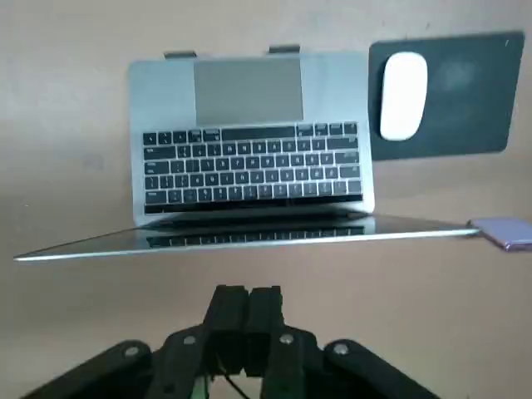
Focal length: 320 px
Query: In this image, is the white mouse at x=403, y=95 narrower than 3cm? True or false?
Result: False.
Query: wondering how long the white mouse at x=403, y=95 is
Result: About 11.5cm.
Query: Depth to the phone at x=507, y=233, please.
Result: About 45.3cm.
